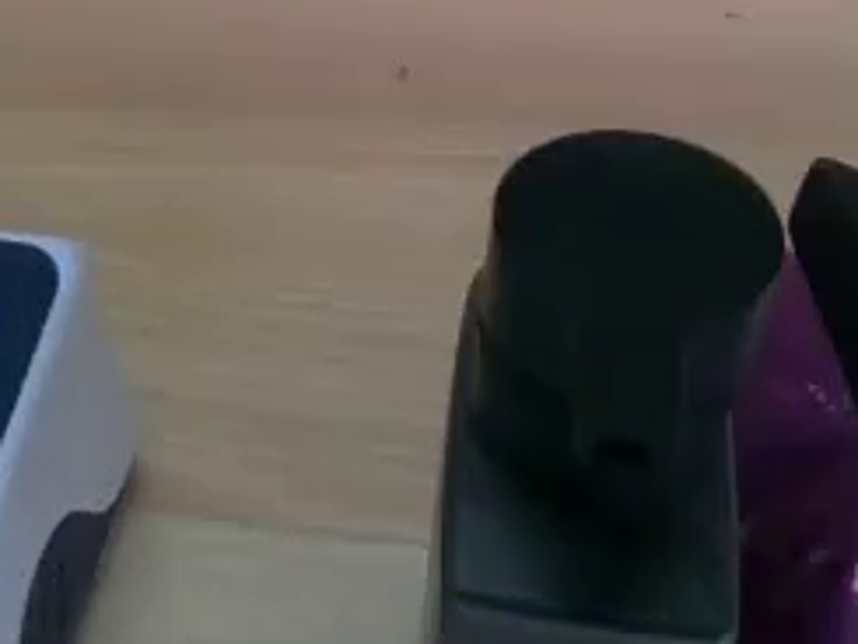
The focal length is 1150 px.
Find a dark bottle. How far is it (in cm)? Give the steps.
Position in the image: (583, 540)
Edges: (445, 470), (733, 507)
Apparent span = √((733 - 445)² + (507 - 470)²) = 290 px
Physical span ≈ 3.8 cm
Depth = focal length × physical span / apparent span = 1150 × 3.8 / 290 = 15.1 cm
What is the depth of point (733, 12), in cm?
42.3
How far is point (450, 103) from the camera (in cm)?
38.9
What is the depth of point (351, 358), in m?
0.308
